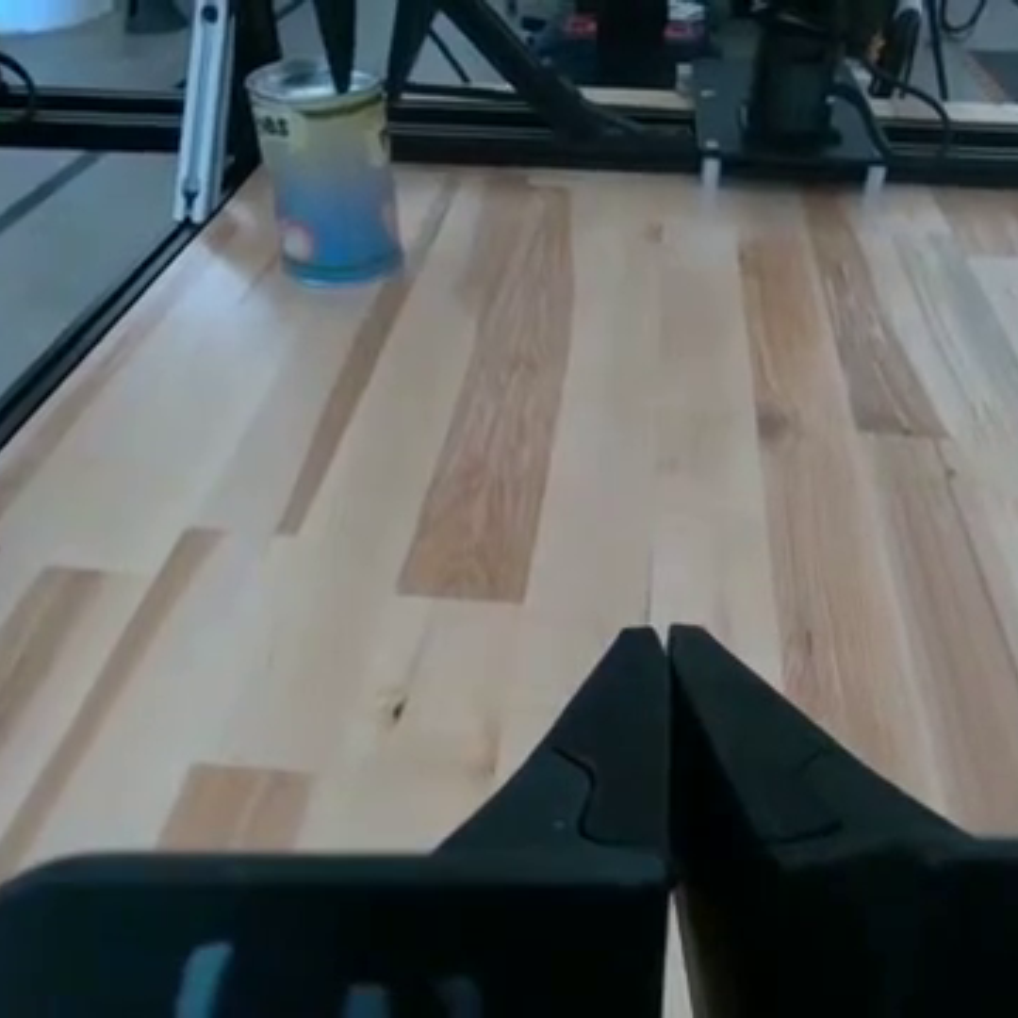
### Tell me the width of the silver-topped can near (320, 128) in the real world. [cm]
6.0

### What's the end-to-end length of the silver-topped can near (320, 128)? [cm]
11.0

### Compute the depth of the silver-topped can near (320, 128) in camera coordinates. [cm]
43.4

